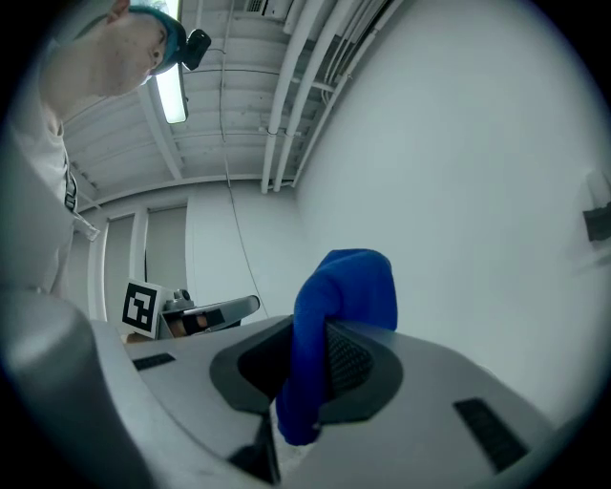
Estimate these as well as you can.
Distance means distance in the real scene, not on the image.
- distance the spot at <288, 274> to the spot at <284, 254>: 0.26 meters
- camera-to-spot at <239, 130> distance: 1.26 meters
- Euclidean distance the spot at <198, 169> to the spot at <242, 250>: 1.29 meters
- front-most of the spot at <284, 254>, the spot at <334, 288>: the spot at <334, 288>
